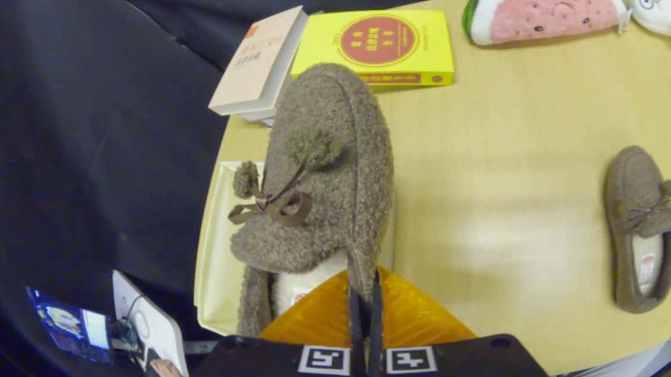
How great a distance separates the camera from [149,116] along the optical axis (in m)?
0.813

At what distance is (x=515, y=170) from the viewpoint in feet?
1.112

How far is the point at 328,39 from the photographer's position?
1.486ft

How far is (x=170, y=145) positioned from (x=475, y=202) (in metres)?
0.966

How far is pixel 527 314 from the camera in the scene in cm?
27.1

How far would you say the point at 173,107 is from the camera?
879 millimetres

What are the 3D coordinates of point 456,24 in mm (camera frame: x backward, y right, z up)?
(-444, 229, 358)

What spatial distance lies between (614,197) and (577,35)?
341 mm

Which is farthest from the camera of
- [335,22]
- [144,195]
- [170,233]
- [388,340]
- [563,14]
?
[170,233]

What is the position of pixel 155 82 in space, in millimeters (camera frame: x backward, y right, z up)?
(-792, -633, 371)

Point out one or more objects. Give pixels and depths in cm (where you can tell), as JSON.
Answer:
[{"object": "watermelon plush", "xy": [544, 1], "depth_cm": 25.6}, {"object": "wooden table", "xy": [512, 172], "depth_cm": 34.1}, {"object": "storage box", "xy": [213, 263], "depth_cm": 37.0}, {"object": "small white plush toy", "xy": [668, 9]}, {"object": "fuzzy brown slipper", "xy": [322, 172]}, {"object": "yellow book", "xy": [381, 47], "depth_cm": 42.4}]

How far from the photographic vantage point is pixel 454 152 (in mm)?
392

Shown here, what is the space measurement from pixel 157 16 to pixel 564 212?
122.2cm

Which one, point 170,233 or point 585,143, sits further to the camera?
point 170,233

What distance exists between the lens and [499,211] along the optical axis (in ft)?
1.107

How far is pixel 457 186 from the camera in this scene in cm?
37.7

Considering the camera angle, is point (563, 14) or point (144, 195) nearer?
point (563, 14)

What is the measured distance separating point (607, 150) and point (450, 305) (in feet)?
1.052
